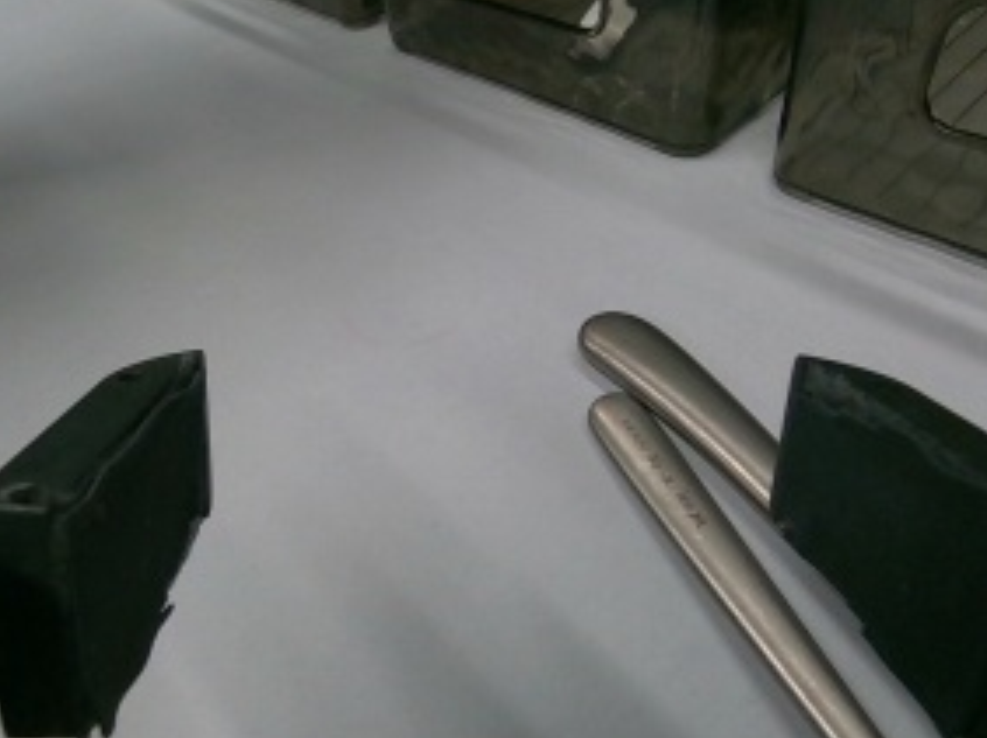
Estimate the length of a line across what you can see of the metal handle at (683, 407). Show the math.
Actual span ≈ 1.3 cm
Edges: (669, 425), (708, 380)
Apparent span = √((708 - 669)² + (425 - 380)²) = 60 px
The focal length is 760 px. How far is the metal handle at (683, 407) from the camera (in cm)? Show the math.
Distance = focal length · actual span / apparent span = 760 · 1.3 / 60 = 16.5 cm
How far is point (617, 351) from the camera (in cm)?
17.6
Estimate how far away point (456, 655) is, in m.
0.138
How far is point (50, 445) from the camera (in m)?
0.069
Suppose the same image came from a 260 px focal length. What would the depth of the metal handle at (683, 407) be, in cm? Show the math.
Distance = focal length · actual span / apparent span = 260 · 1.3 / 60 = 5.6 cm
